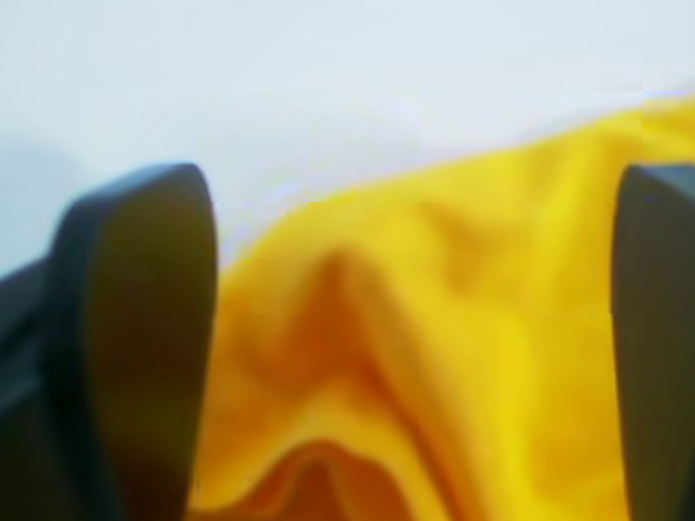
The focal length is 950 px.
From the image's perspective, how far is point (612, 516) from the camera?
0.128 metres

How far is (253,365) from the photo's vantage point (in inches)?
5.60

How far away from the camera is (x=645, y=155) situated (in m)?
0.146

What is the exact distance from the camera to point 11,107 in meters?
0.165

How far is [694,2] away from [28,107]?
11.1cm

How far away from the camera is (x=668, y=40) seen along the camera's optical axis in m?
0.149

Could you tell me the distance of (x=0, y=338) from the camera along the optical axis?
85 mm

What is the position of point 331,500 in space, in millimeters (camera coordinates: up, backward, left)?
(-37, -144, 2)

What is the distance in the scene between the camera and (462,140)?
0.503 feet

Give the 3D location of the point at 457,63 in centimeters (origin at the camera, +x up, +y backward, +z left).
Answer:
(3.2, -15.4, -1.8)

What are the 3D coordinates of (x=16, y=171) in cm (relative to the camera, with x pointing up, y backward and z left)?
(1.5, -16.5, 5.5)

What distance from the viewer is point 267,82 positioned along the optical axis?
159mm

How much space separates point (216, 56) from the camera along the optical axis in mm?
160
